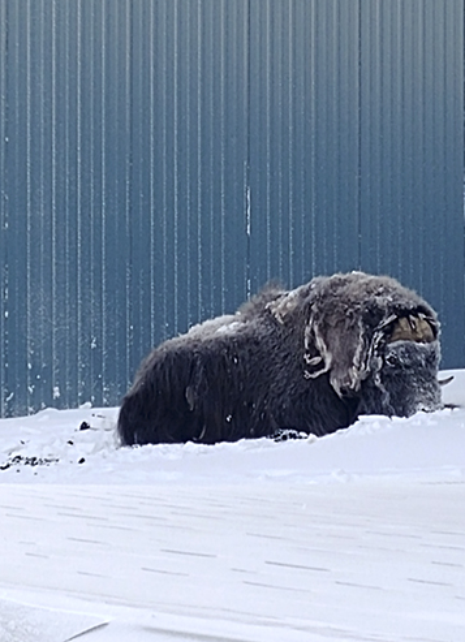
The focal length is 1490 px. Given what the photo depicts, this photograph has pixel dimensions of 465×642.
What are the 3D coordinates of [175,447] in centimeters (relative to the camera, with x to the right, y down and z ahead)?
(-33, 72, 852)

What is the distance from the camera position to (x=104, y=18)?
11750 mm

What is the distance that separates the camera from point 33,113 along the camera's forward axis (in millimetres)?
11409

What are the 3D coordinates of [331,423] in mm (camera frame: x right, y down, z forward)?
(568, 590, 8562)

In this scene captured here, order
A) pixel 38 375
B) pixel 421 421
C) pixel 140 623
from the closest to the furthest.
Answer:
pixel 140 623 < pixel 421 421 < pixel 38 375

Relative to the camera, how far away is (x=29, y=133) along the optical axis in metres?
11.4

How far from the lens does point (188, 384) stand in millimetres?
8751

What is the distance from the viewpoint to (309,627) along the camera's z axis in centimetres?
147

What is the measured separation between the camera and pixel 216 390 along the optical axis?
8.69 m

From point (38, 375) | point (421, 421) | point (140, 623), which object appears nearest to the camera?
point (140, 623)

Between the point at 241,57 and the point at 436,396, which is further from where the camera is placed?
the point at 241,57

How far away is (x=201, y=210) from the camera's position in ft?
40.4

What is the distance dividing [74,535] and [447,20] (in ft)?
39.8

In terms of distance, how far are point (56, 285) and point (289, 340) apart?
3.38 meters

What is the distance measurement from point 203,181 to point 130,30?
4.51ft

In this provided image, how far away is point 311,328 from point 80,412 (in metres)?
3.51

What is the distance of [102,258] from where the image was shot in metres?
11.8

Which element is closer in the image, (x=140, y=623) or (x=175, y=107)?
(x=140, y=623)

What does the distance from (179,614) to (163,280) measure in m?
10.6

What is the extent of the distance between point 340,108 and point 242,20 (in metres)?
1.25

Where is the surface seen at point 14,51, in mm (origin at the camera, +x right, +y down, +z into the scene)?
(-1651, -2047, 11315)

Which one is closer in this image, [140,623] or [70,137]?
[140,623]

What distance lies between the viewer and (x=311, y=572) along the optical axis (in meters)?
1.91
